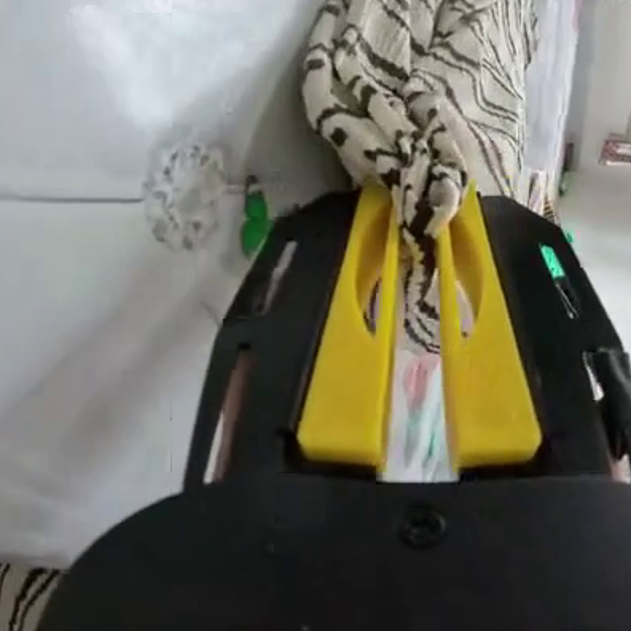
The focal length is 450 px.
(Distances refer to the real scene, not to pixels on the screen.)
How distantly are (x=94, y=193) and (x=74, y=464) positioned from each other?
69 millimetres

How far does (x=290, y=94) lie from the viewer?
146 mm

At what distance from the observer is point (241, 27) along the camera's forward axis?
116mm

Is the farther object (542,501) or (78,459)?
(78,459)

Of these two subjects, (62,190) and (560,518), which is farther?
(62,190)

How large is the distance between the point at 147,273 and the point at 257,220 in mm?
47

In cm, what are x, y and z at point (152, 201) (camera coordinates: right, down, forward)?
(-4.3, -2.7, 11.4)

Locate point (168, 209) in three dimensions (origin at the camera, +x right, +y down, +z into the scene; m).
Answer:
(-0.040, -0.026, 0.119)

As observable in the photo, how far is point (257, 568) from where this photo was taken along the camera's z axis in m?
0.055

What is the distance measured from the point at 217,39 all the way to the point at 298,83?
44 millimetres

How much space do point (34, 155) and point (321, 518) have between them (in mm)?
85

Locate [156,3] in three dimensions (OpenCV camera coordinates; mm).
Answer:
(-44, -71, 91)

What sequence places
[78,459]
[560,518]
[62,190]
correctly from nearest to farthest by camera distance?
[560,518]
[62,190]
[78,459]

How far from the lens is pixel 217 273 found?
14.2 centimetres

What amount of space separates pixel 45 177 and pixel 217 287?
0.066 meters

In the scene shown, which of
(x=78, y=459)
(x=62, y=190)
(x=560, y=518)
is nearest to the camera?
(x=560, y=518)

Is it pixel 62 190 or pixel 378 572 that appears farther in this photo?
pixel 62 190

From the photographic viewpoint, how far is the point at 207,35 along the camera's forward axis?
0.353 ft

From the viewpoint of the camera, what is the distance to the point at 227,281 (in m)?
0.147

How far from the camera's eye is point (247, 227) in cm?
14.9

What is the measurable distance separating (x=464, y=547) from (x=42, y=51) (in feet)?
0.362

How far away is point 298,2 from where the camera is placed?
131 mm

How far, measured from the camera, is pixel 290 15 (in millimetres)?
131
